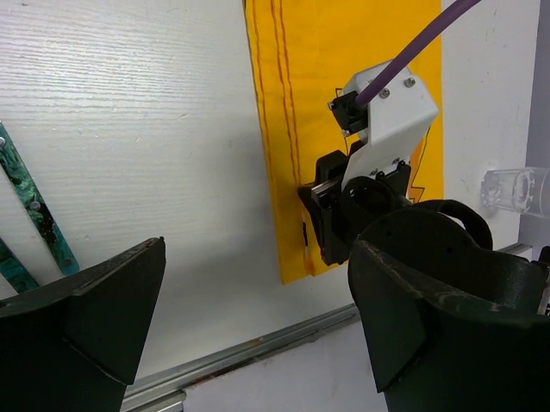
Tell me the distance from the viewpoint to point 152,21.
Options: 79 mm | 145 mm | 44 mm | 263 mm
263 mm
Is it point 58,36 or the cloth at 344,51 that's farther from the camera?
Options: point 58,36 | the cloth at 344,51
the cloth at 344,51
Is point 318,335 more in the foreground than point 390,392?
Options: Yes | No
No
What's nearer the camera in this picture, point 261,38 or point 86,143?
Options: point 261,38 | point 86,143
point 86,143
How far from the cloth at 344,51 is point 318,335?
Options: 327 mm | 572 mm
327 mm
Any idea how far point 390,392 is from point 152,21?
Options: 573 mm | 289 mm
289 mm
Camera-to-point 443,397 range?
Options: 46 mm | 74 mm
74 mm
